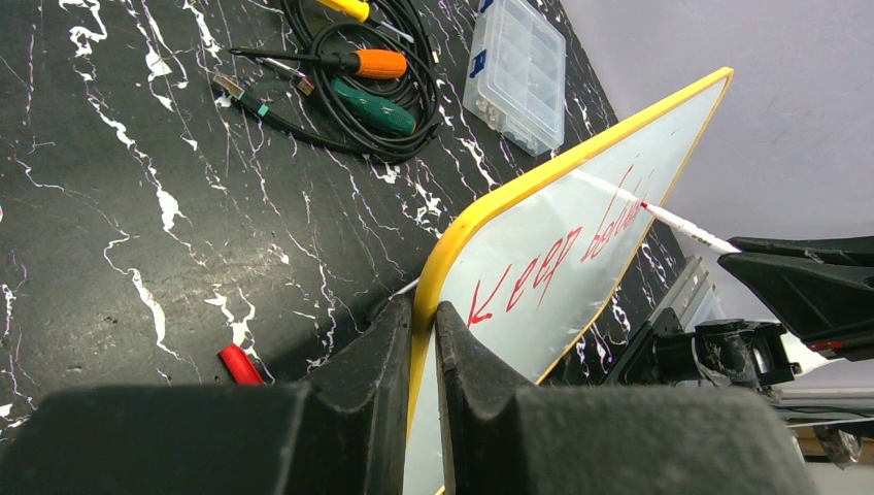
Seen from the wrist camera, if the gripper carried a box over to the white marker seen at (678,224), which way would the gripper move, right or left? -> Right.
A hand reaching in from which edge of the photo is less likely to knock the white marker seen at (678,224), right or left? -> Left.
